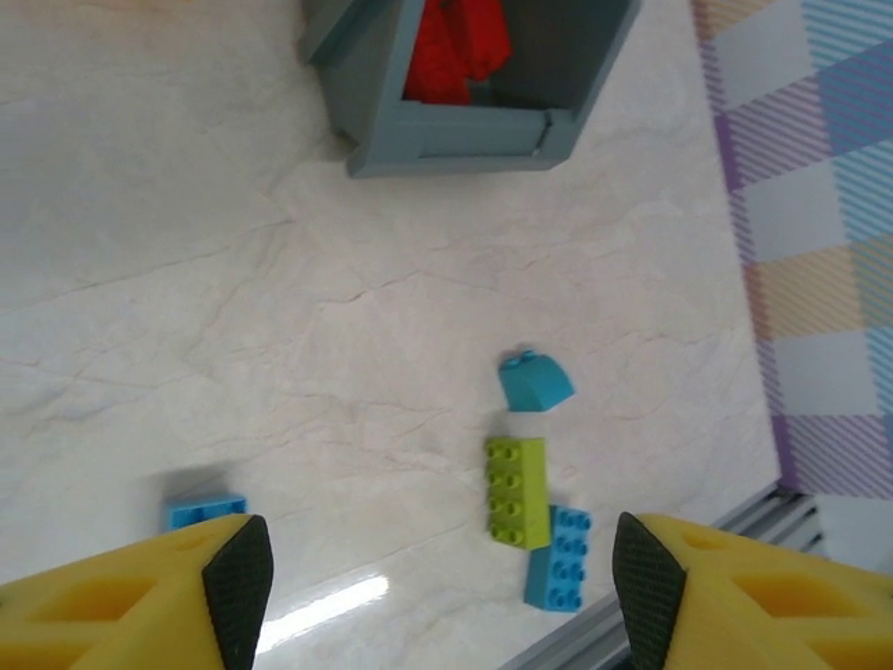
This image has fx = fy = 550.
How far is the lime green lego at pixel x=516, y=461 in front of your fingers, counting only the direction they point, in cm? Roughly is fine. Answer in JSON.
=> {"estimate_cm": 19}
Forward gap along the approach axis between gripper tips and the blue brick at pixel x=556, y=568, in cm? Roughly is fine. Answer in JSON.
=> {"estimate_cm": 17}
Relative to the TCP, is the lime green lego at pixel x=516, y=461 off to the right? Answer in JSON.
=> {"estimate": true}
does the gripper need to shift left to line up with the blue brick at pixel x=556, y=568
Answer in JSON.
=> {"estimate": false}
